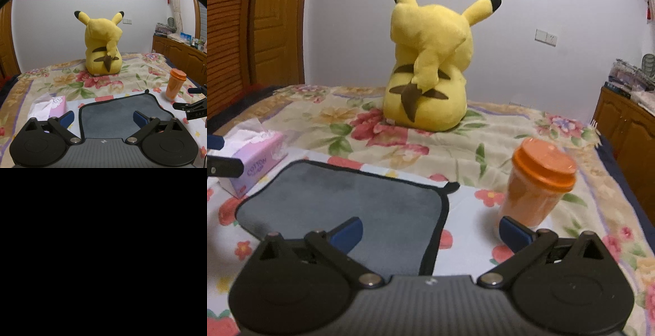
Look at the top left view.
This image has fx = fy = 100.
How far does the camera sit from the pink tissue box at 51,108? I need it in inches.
Roughly 9.9 in
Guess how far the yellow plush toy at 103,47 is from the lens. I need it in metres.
Roughly 0.512 m
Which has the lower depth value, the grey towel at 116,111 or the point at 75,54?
The grey towel at 116,111
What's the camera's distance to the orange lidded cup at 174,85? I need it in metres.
Roughly 0.322 m
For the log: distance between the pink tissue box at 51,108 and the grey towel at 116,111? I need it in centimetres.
Roughly 20.9 cm
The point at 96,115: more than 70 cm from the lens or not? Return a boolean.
False
